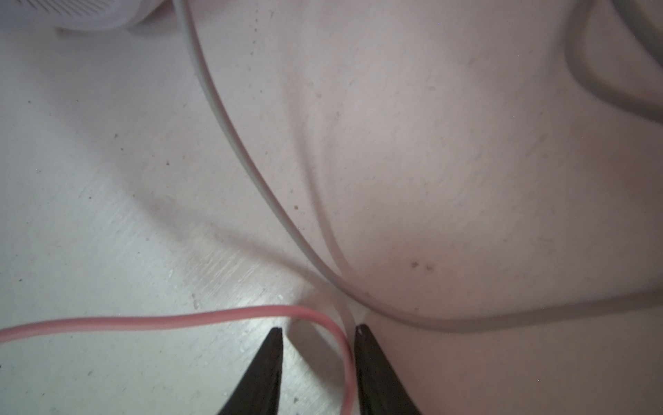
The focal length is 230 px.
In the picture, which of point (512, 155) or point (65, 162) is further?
point (65, 162)

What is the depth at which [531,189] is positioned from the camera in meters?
0.08

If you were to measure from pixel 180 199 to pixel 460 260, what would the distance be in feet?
0.42

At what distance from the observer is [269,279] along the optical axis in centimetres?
10.6

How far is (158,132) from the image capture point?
119 millimetres

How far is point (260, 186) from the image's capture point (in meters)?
0.11

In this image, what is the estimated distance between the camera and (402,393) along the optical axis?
0.204 feet

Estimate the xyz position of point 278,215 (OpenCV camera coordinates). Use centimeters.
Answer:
(-1.8, 0.4, 10.5)

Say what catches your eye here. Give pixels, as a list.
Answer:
- pink cable (144, 322)
- grey cable (230, 125)

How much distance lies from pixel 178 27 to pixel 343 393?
0.18m

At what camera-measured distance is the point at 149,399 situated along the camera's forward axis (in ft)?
0.39

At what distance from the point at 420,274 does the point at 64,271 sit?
190 mm

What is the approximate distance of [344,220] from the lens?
9.9cm

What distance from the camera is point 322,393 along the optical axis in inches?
3.95

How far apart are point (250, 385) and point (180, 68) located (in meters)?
0.13

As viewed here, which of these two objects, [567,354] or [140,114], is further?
[140,114]

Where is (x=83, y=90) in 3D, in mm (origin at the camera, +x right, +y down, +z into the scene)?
(-132, -61, 130)
